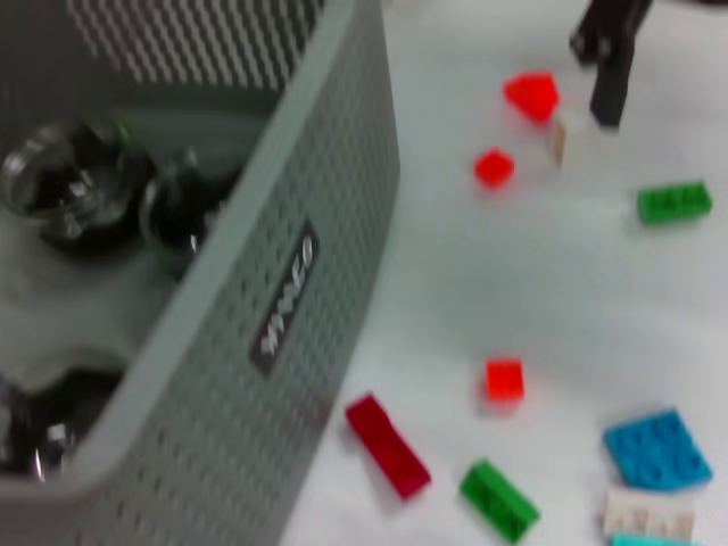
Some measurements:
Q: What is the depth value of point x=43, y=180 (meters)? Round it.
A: 0.39 meters.
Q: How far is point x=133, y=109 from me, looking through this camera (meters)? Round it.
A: 0.46 meters.
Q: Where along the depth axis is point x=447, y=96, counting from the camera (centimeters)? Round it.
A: 44 centimeters.
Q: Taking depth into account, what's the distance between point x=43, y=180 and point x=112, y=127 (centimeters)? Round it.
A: 5 centimeters.
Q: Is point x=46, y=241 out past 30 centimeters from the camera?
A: Yes.
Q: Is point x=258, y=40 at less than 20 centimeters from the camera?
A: No.
